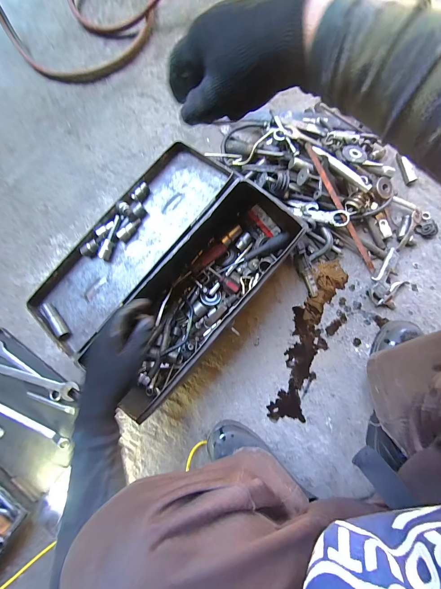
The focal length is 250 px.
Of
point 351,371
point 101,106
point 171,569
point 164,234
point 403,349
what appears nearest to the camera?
point 171,569

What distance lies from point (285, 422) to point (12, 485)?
0.585 m

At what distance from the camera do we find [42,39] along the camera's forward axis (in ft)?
2.218

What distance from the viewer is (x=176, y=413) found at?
0.559 meters

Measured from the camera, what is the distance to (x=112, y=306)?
47.0cm

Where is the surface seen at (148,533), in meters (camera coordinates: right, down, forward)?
(-0.051, 0.170, 0.180)

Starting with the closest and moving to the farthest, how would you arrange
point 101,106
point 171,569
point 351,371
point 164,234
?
1. point 171,569
2. point 164,234
3. point 351,371
4. point 101,106

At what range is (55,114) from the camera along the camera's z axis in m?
0.653

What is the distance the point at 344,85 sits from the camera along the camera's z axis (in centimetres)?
17.1

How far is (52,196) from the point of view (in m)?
0.623

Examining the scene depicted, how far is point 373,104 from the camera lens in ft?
0.561

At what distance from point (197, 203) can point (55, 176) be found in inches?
15.95

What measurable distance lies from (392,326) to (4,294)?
88.8 centimetres

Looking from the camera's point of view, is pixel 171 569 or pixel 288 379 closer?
pixel 171 569

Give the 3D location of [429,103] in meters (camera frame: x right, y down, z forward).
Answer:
(0.126, -0.115, 0.153)

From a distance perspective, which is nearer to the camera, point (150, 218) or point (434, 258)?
point (150, 218)

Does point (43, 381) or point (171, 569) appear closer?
point (171, 569)

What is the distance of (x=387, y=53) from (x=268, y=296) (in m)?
0.445

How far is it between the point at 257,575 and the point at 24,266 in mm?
711

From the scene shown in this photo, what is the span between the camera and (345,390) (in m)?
0.544

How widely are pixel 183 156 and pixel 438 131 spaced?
1.542 ft

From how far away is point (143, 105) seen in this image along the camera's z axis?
2.131 ft

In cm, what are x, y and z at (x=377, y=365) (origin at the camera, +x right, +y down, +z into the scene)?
(27.9, 12.7, 45.1)
